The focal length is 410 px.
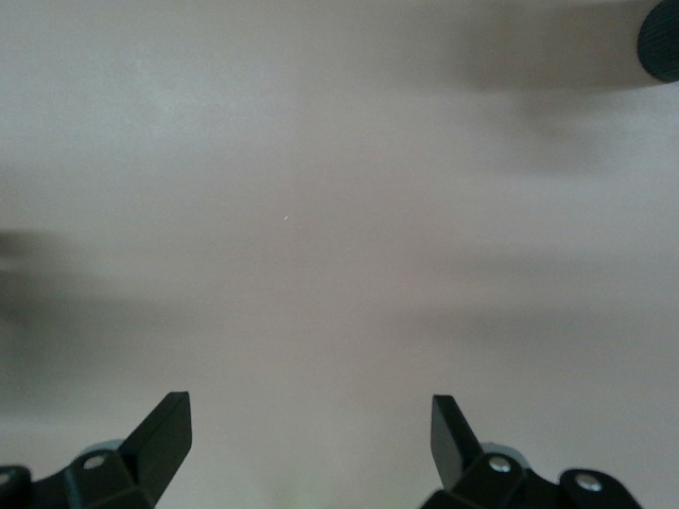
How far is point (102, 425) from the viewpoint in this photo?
618 millimetres

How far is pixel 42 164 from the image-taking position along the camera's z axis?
532mm

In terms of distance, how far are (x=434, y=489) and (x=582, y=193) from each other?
47.8 cm

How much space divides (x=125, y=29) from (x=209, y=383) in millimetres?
477

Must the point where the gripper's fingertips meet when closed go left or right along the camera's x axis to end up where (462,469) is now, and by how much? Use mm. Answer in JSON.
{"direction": "right", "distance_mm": 44}

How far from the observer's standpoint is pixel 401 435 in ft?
1.98

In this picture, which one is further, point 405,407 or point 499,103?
point 405,407

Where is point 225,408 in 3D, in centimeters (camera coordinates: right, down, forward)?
(-17.3, 22.6, 60.4)

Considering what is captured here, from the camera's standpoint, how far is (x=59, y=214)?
0.55 meters

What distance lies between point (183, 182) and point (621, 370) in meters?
0.65

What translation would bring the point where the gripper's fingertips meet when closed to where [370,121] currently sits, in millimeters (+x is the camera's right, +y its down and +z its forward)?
(46, -227, 344)

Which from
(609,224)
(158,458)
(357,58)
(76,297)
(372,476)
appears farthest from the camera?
(372,476)

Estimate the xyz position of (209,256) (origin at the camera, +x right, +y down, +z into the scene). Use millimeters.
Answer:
(-179, 0, 553)

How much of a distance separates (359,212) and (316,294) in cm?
12.5

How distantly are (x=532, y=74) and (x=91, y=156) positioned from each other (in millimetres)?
562

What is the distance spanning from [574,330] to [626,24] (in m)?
0.38

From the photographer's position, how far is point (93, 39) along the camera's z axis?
49.7cm

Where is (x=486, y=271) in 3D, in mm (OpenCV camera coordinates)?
(192, 21, 545)

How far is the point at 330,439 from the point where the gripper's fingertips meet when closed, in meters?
0.49

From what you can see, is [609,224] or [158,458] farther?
[609,224]

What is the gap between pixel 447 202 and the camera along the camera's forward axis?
20.74 inches

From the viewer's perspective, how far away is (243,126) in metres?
0.51

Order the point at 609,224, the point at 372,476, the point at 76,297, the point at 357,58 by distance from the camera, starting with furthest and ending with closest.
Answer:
the point at 372,476 → the point at 76,297 → the point at 609,224 → the point at 357,58

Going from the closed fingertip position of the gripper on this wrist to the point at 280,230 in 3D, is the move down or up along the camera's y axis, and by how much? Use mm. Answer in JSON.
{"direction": "up", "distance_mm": 93}

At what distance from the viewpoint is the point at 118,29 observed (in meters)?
0.49

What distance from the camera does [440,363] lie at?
1.890 ft

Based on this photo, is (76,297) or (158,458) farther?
(76,297)
